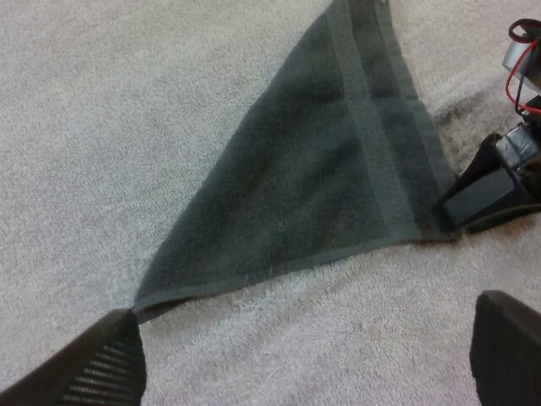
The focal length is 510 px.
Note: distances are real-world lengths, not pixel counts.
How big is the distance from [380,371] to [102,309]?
0.611 ft

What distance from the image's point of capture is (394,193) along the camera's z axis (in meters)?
0.40

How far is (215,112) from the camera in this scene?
1.382ft

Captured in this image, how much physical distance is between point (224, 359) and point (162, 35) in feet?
0.93

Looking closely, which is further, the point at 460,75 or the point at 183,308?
the point at 460,75

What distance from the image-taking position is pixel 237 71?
1.460 ft

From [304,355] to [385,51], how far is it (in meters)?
0.29

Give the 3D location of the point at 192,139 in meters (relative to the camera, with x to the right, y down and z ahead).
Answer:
(-0.071, -0.057, 0.405)

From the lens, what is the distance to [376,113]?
17.04 inches

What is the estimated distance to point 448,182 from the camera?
403 millimetres

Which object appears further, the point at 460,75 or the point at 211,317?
the point at 460,75

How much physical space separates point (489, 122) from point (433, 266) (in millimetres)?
146

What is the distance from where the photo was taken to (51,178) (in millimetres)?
371

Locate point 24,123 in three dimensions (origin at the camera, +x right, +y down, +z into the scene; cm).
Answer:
(-19.3, -6.6, 38.8)

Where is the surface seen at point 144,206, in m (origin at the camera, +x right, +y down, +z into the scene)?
(-0.099, -0.004, 0.372)

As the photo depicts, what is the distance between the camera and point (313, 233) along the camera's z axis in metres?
0.37

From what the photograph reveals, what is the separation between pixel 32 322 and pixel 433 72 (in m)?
0.39

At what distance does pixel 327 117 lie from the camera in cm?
42.2

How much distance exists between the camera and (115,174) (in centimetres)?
38.0

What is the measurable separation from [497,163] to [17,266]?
319 millimetres
